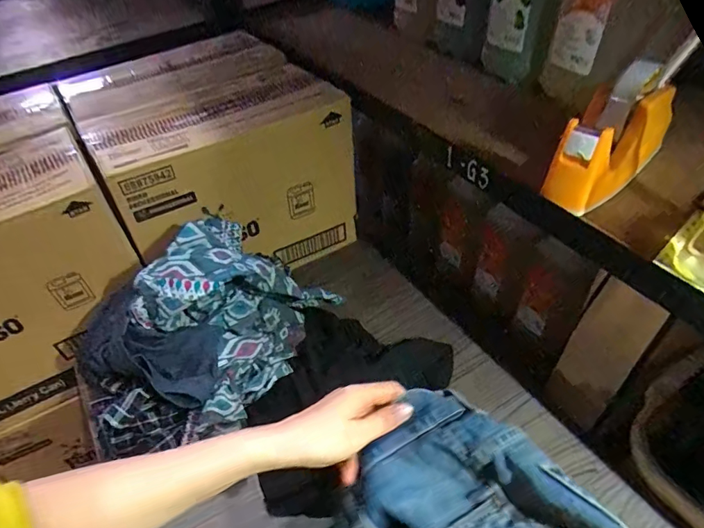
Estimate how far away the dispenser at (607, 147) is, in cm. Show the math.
Edges: (659, 64), (541, 192)
Actual size ≈ 19.1 cm
Apparent size = √((659 − 541)² + (192 − 64)²) = 174 px
Focal length ≈ 460 px
Depth = focal length × actual size ÷ apparent size = 460 × 19.1 ÷ 174 = 50.5 cm
